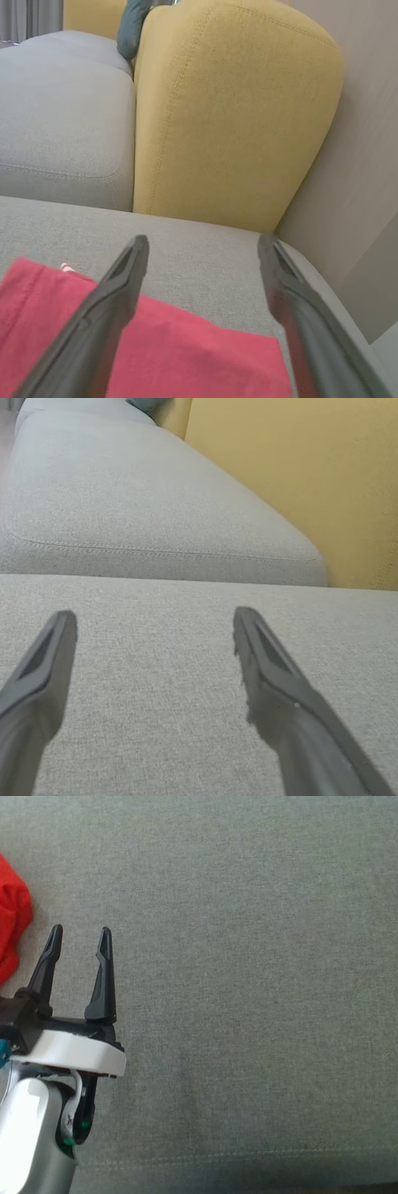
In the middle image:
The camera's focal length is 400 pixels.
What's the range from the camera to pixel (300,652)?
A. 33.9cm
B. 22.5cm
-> A.
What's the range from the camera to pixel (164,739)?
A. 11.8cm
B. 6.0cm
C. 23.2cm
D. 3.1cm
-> C.
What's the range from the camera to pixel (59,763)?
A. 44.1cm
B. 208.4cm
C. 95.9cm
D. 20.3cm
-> D.
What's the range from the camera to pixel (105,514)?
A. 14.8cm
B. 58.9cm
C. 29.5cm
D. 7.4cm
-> B.
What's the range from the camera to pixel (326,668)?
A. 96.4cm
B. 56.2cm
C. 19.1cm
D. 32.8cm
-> D.
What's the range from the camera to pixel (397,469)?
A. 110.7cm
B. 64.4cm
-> B.
